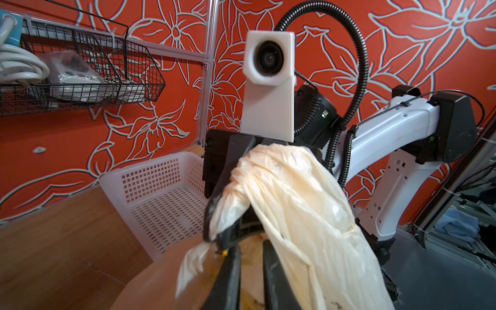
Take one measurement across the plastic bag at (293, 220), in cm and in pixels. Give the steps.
Physical size ≈ 10.9 cm
Edges: (231, 173), (387, 291)
Apparent size = √((387 - 231)² + (291 - 173)²) = 196 px
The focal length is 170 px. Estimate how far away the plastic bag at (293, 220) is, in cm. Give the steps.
Distance = focal length × physical size / apparent size = 170 × 10.9 / 196 = 9.5 cm
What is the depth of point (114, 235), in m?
0.414
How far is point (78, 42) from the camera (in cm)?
39.1
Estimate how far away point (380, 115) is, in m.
0.284
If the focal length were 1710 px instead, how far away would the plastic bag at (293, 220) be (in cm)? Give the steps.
Distance = focal length × physical size / apparent size = 1710 × 10.9 / 196 = 95.1 cm
